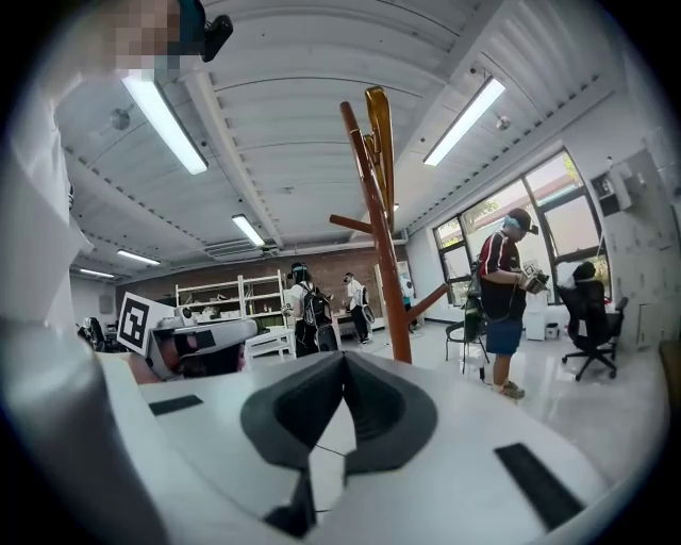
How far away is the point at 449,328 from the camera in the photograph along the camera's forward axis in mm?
1702

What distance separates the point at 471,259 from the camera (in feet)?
9.637

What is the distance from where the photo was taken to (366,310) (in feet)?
11.190

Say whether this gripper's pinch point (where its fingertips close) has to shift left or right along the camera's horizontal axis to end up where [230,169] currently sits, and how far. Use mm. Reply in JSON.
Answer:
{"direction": "left", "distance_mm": 1228}

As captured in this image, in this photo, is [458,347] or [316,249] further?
[316,249]

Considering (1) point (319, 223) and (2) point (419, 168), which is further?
(1) point (319, 223)

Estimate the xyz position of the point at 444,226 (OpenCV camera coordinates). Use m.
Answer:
(2.513, -1.170, 3.579)

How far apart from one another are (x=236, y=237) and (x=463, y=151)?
15.345 feet

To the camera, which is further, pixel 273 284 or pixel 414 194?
pixel 273 284

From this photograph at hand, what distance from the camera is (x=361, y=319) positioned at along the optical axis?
3433 mm

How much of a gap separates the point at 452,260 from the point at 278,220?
4119 mm

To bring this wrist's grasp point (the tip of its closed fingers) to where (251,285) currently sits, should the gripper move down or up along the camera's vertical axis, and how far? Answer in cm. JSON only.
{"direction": "down", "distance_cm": 29.8}

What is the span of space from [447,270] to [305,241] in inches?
151.05

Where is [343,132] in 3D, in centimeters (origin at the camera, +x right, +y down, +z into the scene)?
(-1.0, -154.3, 144.0)

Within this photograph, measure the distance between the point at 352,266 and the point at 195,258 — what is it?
14.844ft

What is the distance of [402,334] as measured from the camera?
0.829 feet

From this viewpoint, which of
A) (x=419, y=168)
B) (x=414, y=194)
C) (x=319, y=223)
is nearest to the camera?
(x=419, y=168)

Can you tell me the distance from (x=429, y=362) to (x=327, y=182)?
10.026 feet

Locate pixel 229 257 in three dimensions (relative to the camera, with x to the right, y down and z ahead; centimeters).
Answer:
(-298.3, -40.9, 366.0)

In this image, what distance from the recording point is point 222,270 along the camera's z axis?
394.7 cm

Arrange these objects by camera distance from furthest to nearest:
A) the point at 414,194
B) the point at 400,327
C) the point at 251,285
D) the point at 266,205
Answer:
the point at 251,285
the point at 414,194
the point at 266,205
the point at 400,327

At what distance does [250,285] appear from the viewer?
12.944 feet

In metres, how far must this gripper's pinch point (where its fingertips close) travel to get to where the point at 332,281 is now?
4.353

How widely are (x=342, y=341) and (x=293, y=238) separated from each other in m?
2.910

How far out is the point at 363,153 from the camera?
25.4 centimetres

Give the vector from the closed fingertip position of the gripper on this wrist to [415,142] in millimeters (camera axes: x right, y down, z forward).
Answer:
(791, -1488, 1287)

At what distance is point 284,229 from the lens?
11.682 feet
